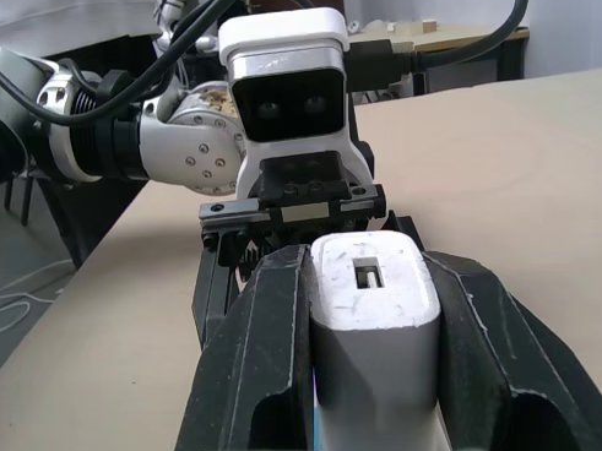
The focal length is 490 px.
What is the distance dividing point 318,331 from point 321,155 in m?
0.147

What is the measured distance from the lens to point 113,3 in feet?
2.952

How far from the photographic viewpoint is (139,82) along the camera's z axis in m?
0.201

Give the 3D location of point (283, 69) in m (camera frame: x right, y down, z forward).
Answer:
(-0.006, -0.054, 0.167)

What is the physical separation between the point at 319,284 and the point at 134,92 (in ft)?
0.505

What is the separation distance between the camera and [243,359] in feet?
0.205

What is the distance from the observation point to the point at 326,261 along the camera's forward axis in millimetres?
90

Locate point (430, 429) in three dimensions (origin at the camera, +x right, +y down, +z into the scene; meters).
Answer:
(0.023, 0.037, 0.086)

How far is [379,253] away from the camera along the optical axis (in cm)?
9.1

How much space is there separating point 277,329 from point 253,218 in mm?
127

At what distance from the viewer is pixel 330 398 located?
0.081 m

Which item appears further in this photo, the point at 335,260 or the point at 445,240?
the point at 445,240

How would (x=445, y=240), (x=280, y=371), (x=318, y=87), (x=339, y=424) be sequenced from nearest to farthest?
(x=280, y=371) < (x=339, y=424) < (x=318, y=87) < (x=445, y=240)

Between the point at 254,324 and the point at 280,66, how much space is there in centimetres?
12.1

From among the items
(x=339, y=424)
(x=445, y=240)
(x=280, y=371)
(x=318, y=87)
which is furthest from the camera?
(x=445, y=240)

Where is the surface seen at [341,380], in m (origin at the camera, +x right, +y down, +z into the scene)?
(0.007, 0.025, 0.079)

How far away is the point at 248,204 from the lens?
0.195m

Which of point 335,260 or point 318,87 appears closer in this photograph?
point 335,260

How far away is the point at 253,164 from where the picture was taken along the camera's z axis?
21.6 cm

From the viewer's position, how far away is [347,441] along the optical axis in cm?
8.5

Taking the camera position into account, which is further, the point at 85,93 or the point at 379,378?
the point at 85,93

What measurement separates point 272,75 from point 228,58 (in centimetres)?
1.7

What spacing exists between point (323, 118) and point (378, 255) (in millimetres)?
118
